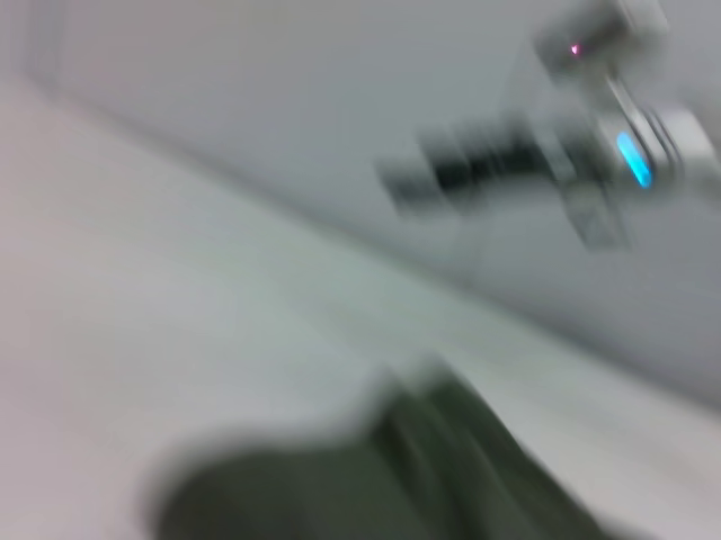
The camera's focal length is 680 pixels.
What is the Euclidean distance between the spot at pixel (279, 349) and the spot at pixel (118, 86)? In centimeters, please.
66.1 cm.
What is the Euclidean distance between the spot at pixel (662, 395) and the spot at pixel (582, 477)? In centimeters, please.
30.2 cm.
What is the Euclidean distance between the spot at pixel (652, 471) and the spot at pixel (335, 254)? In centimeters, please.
39.2 cm.
